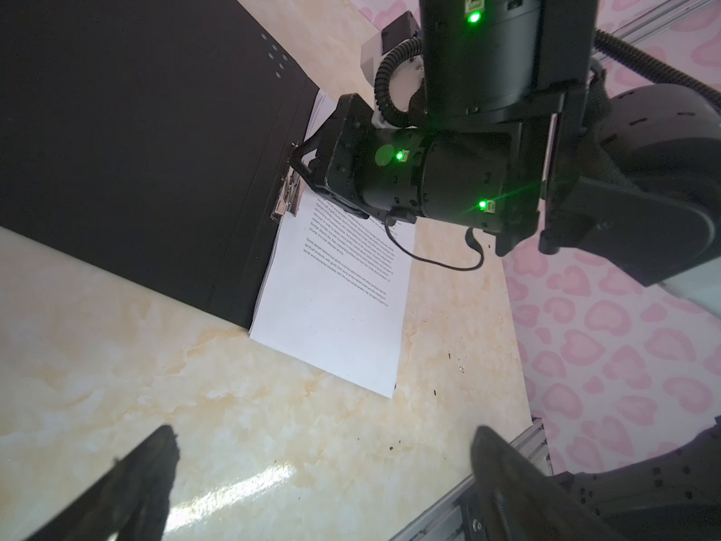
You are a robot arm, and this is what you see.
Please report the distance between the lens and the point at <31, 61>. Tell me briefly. Estimated at 17.0 centimeters.
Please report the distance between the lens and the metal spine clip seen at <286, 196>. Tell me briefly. Estimated at 30.9 centimeters.
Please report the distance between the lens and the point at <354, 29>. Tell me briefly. Estimated at 49.1 centimeters.
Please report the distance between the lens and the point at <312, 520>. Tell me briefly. Estimated at 26.6 centimeters.
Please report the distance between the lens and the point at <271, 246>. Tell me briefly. Estimated at 28.5 centimeters.
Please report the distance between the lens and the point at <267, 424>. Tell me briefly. Estimated at 25.0 centimeters.
